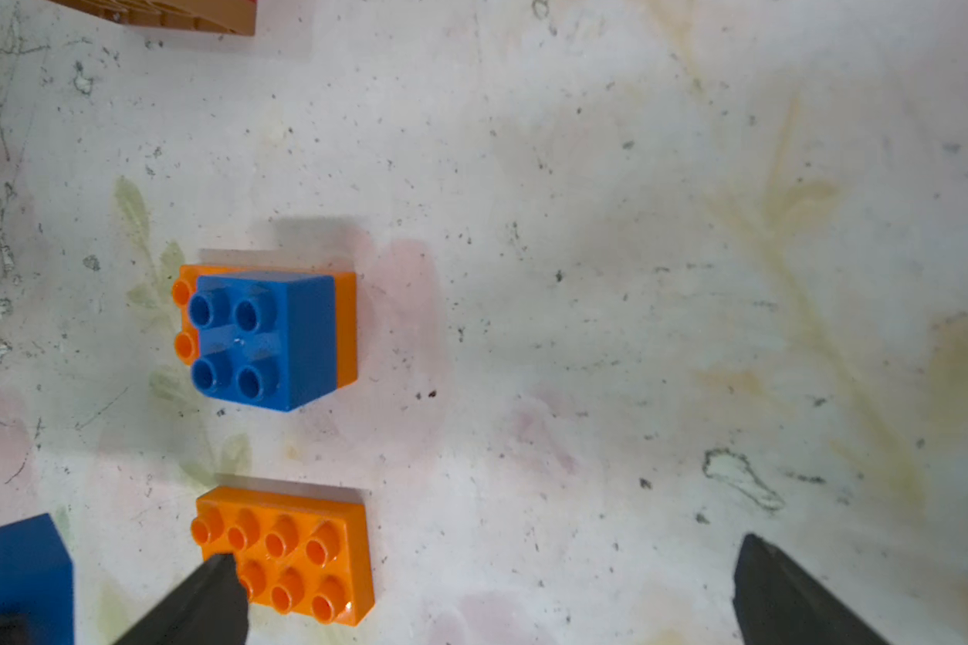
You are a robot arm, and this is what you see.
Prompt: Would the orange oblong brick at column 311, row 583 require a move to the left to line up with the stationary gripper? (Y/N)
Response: N

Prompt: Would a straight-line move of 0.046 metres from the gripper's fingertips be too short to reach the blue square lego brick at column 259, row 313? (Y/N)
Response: Y

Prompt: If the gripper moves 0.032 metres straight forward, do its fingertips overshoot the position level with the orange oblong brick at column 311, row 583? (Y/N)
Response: N

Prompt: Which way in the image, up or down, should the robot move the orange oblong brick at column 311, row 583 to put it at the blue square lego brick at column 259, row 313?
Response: up

